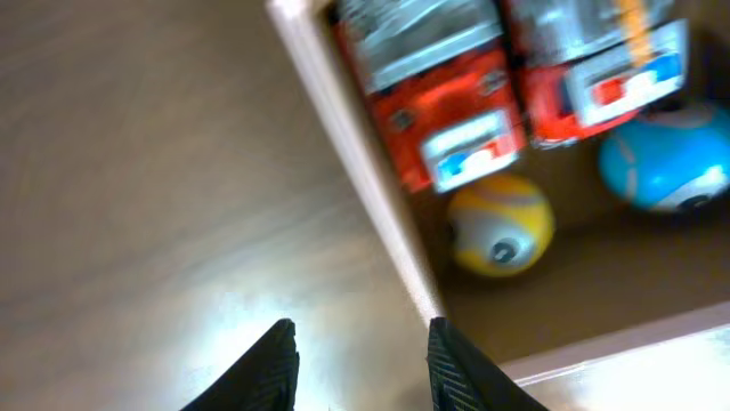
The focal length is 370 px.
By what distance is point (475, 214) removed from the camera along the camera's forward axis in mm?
197

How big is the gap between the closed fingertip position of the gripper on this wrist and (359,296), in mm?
188

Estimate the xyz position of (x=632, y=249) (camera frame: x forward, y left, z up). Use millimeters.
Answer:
(212, -153, -25)

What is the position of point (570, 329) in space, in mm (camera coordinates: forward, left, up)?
(181, -100, -60)

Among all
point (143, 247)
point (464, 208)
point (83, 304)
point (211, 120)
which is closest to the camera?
point (464, 208)

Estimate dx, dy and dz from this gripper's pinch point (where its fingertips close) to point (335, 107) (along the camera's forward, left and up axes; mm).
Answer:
(33, 10, 68)

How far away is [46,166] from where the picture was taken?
0.246 metres

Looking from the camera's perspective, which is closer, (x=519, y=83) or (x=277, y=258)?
(x=519, y=83)

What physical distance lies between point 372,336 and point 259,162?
0.530ft

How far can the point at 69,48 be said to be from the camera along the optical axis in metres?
0.215

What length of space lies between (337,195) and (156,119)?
0.402ft

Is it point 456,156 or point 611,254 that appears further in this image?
point 611,254

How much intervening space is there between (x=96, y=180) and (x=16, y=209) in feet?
0.226

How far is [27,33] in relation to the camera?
21.3cm

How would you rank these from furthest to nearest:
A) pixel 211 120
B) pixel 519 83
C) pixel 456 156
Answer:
pixel 211 120, pixel 519 83, pixel 456 156

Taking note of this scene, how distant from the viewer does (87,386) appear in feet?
1.088

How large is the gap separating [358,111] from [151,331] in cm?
26.9

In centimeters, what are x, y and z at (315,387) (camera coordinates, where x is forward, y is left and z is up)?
(32.2, 4.5, -15.8)

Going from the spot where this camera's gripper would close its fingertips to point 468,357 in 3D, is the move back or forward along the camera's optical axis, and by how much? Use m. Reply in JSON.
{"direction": "back", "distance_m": 0.024}

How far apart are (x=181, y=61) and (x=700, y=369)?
1.464 feet

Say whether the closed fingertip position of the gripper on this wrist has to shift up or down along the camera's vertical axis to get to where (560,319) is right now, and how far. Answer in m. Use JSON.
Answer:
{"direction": "down", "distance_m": 0.024}

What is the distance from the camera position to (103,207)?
257mm

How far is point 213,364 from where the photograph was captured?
31.5 cm

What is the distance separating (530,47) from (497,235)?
0.090 meters

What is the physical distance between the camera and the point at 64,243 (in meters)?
0.270

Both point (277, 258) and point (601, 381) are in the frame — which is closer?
point (277, 258)

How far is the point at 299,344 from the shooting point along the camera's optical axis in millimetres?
302
